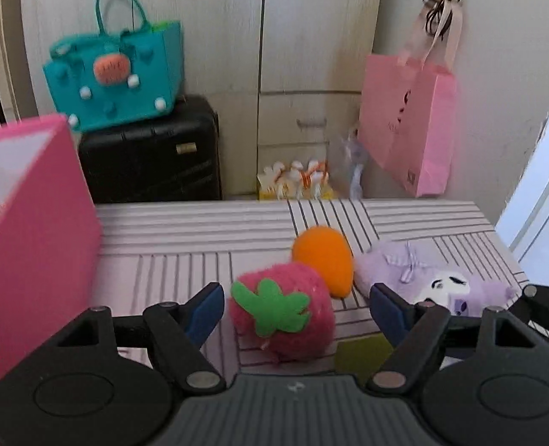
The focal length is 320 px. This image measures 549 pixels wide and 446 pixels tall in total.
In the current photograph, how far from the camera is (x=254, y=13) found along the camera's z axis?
0.711 meters

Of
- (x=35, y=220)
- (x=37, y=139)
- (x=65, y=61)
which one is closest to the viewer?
(x=35, y=220)

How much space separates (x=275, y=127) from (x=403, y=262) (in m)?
0.840

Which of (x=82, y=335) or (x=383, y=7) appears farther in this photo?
(x=383, y=7)

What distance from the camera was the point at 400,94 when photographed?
2.053ft

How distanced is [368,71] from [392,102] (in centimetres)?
12.4

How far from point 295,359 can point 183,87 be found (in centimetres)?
83.4

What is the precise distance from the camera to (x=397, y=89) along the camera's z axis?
63.1 centimetres

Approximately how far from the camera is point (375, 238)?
10.44 inches

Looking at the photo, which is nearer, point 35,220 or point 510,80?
point 35,220

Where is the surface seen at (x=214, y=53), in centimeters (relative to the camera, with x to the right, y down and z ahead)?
(-17.0, -46.1, 76.9)

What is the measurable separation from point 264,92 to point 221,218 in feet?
2.367

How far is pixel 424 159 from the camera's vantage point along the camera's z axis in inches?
21.93

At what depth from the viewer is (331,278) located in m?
0.203

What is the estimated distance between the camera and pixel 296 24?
75.3cm

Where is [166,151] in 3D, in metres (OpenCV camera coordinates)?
(-0.256, -0.166, 0.702)

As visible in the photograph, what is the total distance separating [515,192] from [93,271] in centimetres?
58.0

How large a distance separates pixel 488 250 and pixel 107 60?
715 millimetres

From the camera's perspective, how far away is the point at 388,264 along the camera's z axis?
206 mm

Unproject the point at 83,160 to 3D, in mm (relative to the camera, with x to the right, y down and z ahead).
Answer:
(-459, -146, 649)

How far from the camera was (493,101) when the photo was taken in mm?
429

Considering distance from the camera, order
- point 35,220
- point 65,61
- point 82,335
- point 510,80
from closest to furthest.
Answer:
point 82,335 < point 35,220 < point 510,80 < point 65,61

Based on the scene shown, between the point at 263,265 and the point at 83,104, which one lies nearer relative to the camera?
the point at 263,265
